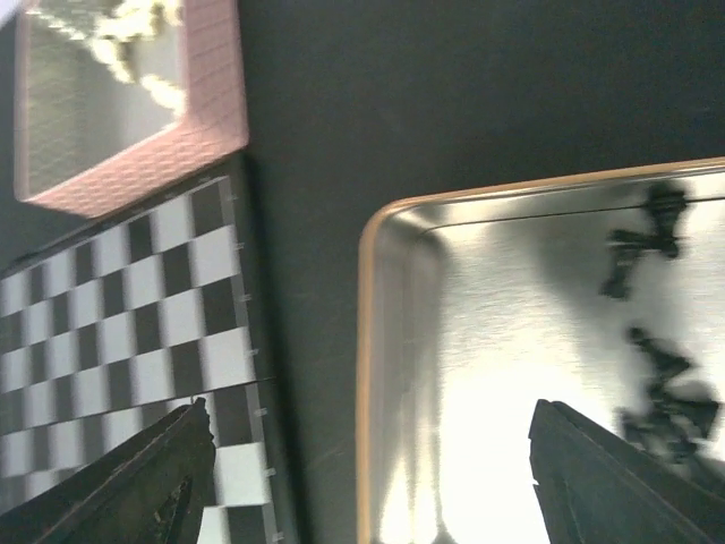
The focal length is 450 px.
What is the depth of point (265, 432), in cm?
24.0
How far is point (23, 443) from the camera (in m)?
0.337
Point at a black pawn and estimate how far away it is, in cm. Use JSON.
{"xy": [665, 204], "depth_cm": 18.1}
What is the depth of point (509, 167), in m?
0.214
